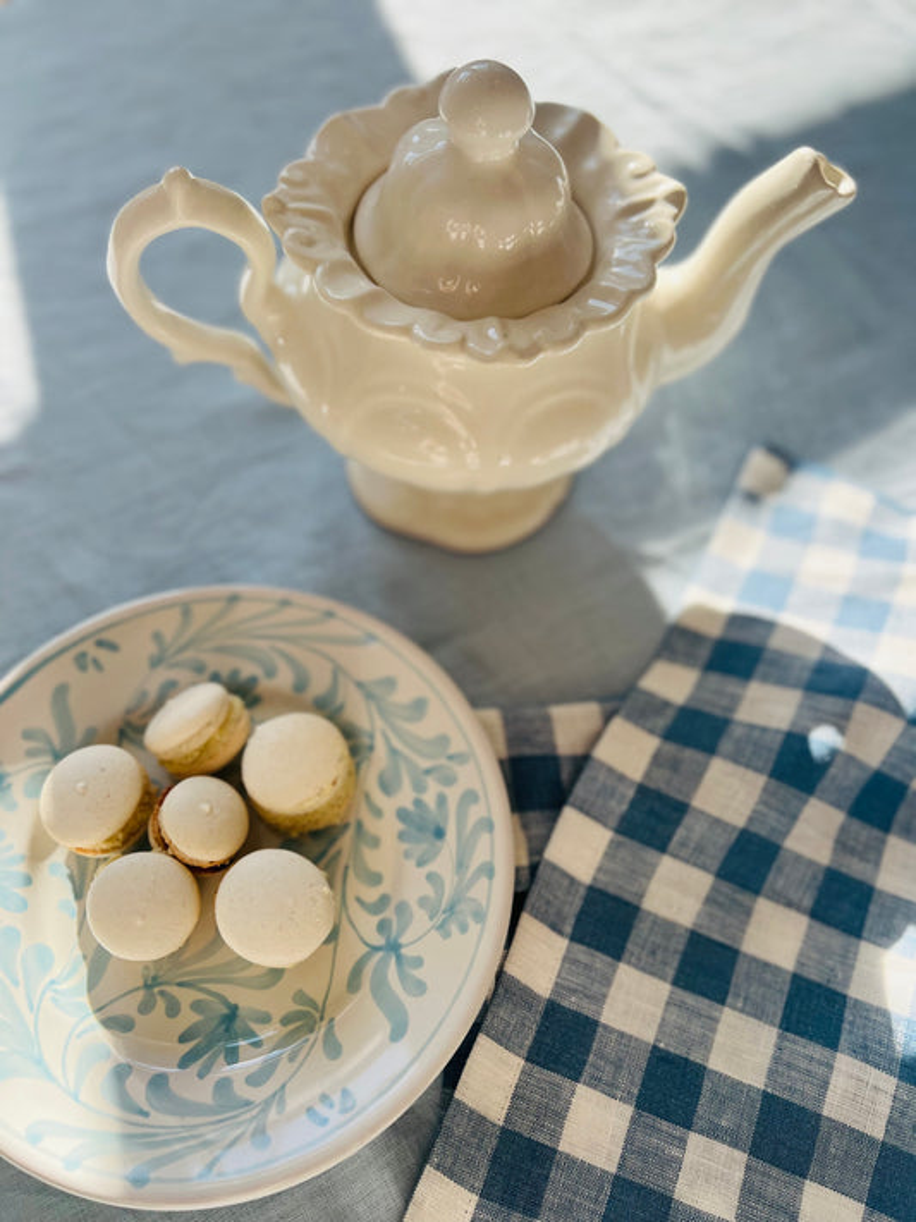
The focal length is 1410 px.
[request] How far does the spot at <581, 915> lie from the point of view of this shot? Use centimeters. Round it.
[reply] 55
[request] The white teapot: more than 70 cm from the lens or not? Yes or no?
[reply] no
[request] Ranking the cream colored macaron @ <299, 772> and the spot at <586, 566> by distance from the camera, which comes out farther?
[reply] spot at <586, 566>
[request] The spot at <873, 432>: how much farther than the spot at <351, 220>? Use centimeters. Round it.
[reply] 17
[request] From this vantage point, how far off is the teapot handle? Use centimeters. Round it.
[reply] 55
[request] Depth of the macaron @ <274, 908> from the viewer? Use centimeters. Round it.
[reply] 51
[request] Determine the distance from the white teapot @ <470, 293> to the macaron @ <274, 908>. Use centimeters. Round it.
[reply] 23
